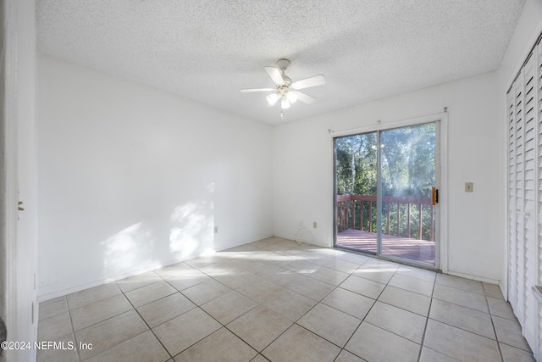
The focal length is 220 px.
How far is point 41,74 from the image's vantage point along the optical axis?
7.07ft

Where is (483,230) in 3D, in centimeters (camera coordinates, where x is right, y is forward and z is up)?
(249, 257, -57)

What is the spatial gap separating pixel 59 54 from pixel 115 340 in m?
2.70

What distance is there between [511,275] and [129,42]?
161 inches

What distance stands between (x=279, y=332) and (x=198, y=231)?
215cm

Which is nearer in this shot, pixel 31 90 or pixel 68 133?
pixel 31 90

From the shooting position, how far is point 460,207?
2711mm

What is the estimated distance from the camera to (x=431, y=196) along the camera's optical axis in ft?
9.68

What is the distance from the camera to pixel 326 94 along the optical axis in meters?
3.15

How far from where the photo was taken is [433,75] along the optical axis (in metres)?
2.59

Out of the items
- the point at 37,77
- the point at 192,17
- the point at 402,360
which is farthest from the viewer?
the point at 37,77

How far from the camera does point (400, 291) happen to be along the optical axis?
237cm

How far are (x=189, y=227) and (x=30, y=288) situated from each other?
6.58ft

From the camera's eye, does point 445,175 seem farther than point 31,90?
Yes

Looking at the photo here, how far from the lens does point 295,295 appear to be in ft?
7.50

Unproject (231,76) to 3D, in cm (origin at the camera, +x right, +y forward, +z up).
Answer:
(-47, 264, 125)

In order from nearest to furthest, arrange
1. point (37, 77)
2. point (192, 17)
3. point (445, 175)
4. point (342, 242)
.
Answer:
1. point (192, 17)
2. point (37, 77)
3. point (445, 175)
4. point (342, 242)

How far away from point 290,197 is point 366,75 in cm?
255

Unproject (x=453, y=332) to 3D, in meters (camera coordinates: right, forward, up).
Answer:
(1.44, 1.73, -1.19)

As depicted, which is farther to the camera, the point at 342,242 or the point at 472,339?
the point at 342,242

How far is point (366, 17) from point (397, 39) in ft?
1.54

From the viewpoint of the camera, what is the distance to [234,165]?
400cm

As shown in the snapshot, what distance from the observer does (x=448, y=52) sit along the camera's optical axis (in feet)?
7.06
